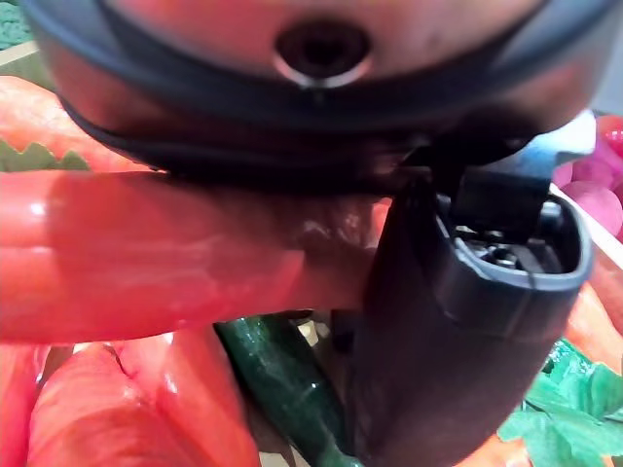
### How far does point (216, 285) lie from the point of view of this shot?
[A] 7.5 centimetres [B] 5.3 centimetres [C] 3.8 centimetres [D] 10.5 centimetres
A

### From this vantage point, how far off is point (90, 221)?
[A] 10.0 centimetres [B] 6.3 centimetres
B

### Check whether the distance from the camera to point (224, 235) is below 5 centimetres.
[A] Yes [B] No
B

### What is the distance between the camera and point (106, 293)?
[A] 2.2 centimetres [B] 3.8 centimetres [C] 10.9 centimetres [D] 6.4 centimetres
D

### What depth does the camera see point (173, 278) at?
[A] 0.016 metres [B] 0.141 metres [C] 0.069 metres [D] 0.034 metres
C

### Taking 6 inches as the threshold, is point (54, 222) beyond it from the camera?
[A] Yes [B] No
B

